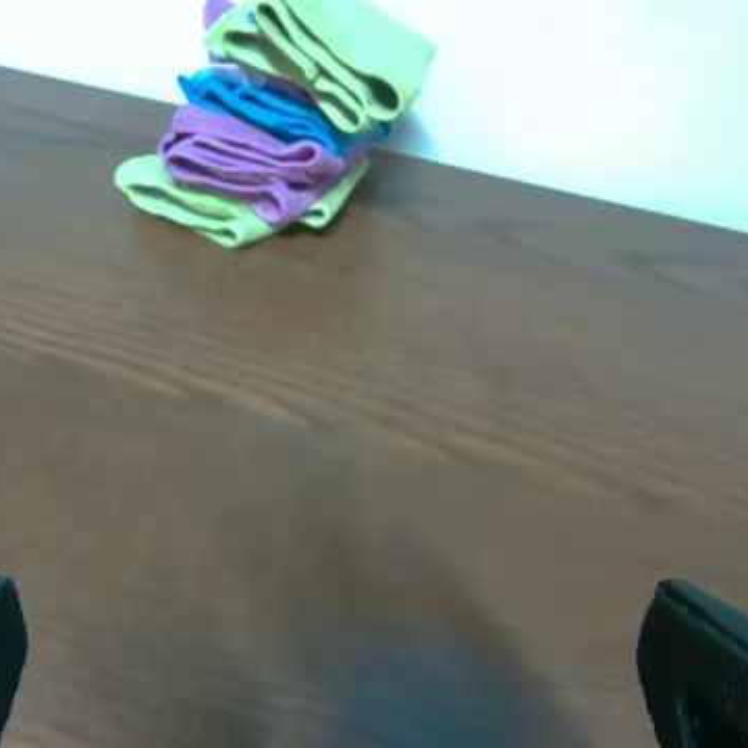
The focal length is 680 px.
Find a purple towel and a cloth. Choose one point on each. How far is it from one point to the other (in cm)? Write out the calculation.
Purple towel: pixel (223, 156), depth ≈ 43.1 cm
Cloth: pixel (333, 44), depth ≈ 40.4 cm
Offset in the image plane ≈ 9.2 cm
Depth offset = 43.1 − 40.4 = 2.7 cm
Distance = √(offset in the image plane² + depth offset²) = √(9.2² + 2.7²) = 9.6 cm
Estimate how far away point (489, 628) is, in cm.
26.3
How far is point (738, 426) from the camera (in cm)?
38.0
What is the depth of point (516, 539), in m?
0.297
